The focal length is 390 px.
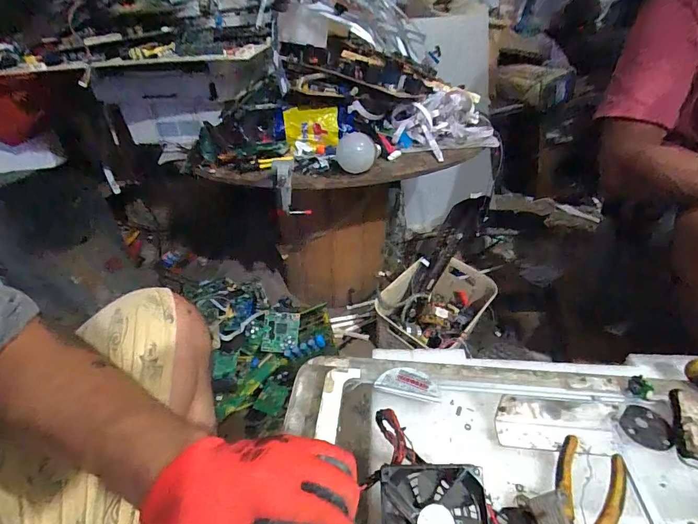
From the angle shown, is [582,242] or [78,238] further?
[582,242]

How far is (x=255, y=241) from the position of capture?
1275mm

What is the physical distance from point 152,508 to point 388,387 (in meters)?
0.31

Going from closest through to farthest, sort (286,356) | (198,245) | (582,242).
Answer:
(286,356) < (582,242) < (198,245)

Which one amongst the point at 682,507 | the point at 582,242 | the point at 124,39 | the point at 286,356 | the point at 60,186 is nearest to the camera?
the point at 682,507

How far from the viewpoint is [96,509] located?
32.5cm

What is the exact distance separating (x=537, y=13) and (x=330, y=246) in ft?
6.13

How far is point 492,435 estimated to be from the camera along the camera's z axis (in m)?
0.47

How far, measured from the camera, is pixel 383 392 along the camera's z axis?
50.1 centimetres

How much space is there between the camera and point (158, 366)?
40.5cm

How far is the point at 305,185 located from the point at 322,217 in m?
0.45

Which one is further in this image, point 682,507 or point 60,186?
point 60,186

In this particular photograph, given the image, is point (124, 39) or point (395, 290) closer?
point (124, 39)

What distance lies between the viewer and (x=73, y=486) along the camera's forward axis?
0.33 meters

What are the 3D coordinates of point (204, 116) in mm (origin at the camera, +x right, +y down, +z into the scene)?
(-276, -277, 740)

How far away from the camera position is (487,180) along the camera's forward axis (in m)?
1.40

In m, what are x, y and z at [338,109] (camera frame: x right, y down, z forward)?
(-0.020, -0.279, 0.710)

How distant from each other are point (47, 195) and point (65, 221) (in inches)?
3.00

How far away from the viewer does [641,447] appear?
0.44 meters

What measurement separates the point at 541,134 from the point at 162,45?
5.192 ft

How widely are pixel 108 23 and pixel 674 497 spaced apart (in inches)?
40.71

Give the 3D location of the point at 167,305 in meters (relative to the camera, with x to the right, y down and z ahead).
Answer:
(-0.205, 0.049, 0.440)

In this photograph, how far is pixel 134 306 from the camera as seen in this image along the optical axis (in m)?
0.44
